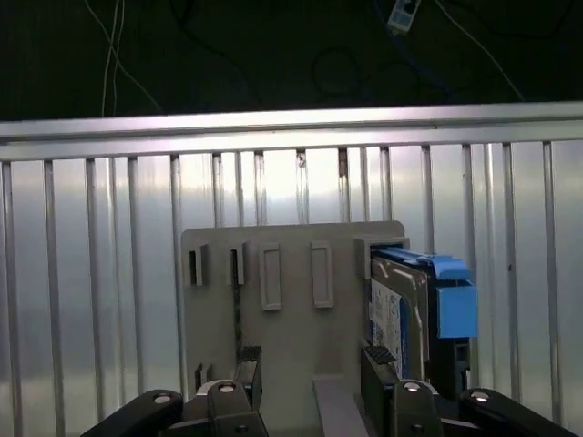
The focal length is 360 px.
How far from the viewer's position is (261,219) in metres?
0.346

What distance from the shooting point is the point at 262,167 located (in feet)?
1.133

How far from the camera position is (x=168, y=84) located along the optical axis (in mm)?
1128

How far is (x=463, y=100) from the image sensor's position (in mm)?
1159

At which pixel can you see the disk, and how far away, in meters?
[414,310], 0.205 meters

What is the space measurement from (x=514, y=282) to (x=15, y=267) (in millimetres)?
477

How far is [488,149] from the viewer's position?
13.69 inches

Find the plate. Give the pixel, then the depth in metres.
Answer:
(291, 310), 0.334 metres

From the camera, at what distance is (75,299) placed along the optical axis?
339 millimetres

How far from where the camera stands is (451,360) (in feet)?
0.618

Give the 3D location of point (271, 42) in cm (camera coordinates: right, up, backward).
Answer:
(-5.5, 57.1, -113.9)

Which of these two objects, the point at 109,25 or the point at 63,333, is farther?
the point at 109,25

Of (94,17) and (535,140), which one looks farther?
(94,17)

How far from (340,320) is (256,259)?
9.6cm

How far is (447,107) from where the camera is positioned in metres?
0.346

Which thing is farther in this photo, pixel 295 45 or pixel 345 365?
pixel 295 45

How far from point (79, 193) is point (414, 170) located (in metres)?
0.319

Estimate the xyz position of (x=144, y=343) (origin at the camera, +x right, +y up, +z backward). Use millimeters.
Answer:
(-138, -115, -341)

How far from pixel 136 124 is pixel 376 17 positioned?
1.073 m
